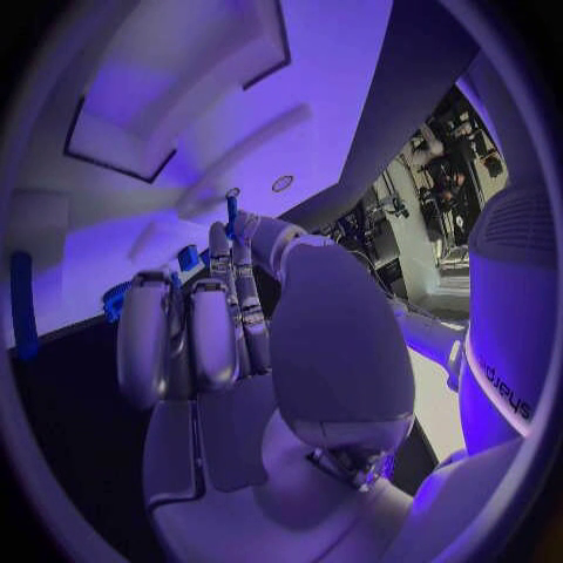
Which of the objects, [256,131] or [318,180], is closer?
[256,131]

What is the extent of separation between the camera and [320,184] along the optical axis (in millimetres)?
205

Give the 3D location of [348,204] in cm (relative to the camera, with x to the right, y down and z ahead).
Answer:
(22.2, -18.9, 44.6)

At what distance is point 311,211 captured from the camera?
0.33 m

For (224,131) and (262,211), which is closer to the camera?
(224,131)

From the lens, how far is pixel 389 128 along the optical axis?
0.413 ft

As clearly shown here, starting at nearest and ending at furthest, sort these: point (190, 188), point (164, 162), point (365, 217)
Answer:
point (164, 162)
point (190, 188)
point (365, 217)

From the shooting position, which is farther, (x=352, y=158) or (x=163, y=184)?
(x=352, y=158)

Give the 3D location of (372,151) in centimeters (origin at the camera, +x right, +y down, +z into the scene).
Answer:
(13.2, -14.4, 17.1)

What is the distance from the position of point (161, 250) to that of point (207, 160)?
3.72 inches

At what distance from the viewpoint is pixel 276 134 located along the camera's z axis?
0.272ft

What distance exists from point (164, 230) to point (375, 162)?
30.8 cm

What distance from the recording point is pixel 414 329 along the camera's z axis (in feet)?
1.20

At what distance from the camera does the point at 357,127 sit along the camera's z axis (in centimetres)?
11.2

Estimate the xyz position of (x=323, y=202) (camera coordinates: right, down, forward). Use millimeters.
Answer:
(92, -127, 300)

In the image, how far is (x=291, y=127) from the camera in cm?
8.2

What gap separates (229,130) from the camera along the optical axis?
69mm

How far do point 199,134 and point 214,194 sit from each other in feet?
0.15

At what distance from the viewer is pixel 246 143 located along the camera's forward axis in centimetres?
8.3

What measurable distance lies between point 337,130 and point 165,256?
0.19 m

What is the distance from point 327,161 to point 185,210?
14.8 cm

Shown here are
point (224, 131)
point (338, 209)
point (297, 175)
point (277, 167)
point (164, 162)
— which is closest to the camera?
point (164, 162)

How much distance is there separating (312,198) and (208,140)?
21.4cm
